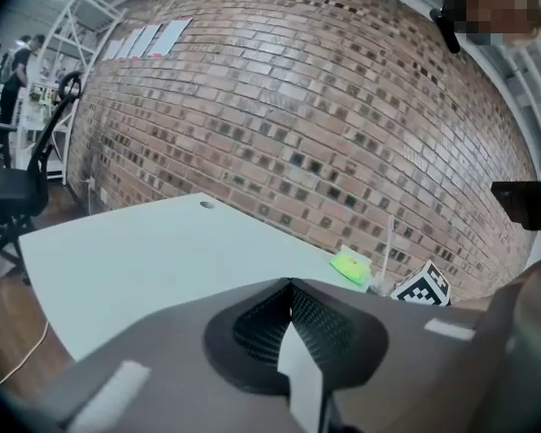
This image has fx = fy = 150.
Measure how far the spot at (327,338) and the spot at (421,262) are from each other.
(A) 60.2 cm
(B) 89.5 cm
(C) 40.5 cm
B
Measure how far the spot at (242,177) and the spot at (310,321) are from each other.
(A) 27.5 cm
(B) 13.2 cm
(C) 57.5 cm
C
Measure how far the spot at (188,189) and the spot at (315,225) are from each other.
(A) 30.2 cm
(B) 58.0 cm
B
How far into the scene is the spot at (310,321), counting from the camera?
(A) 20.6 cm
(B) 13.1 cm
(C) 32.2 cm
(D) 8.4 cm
D
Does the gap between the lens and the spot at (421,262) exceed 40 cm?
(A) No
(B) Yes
B
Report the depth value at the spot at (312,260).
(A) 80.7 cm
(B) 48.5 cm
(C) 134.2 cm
B
